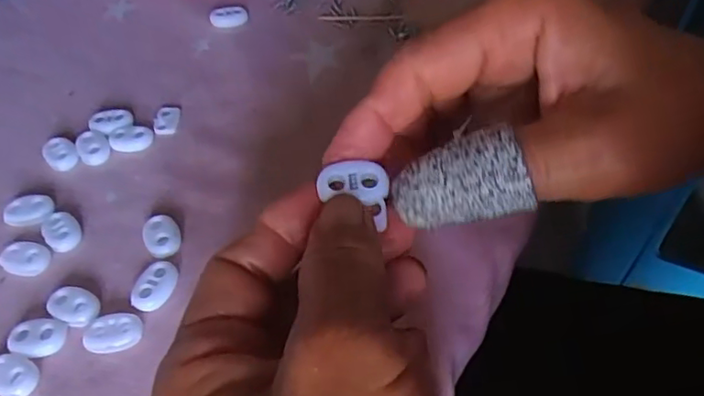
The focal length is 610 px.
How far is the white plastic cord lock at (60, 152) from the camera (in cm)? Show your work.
Opposite edges: (42, 154), (78, 154)
Physical size: about 1.8 cm
Size in the image = 78 - 42 = 36 px
Distance from the camera = focal length * physical size / size in the image = 610 * 1.8 / 36 = 30.5 cm
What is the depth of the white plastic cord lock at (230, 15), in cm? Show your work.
Opposite edges: (209, 19), (248, 15)
Physical size: about 2.3 cm
Size in the image = sqrt((248 - 209)^2 + (19 - 15)^2) = 39 px
Distance from the camera = focal length * physical size / size in the image = 610 * 2.3 / 39 = 36.0 cm
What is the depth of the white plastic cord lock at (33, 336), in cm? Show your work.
Opposite edges: (7, 337), (66, 337)
Physical size: about 2.3 cm
Size in the image = 66 - 7 = 59 px
Distance from the camera = focal length * physical size / size in the image = 610 * 2.3 / 59 = 23.8 cm
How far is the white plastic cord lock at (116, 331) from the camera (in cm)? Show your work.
Opposite edges: (82, 338), (142, 328)
Physical size: about 2.4 cm
Size in the image = sqrt((142 - 82)^2 + (338 - 328)^2) = 61 px
Distance from the camera = focal length * physical size / size in the image = 610 * 2.4 / 61 = 24.0 cm
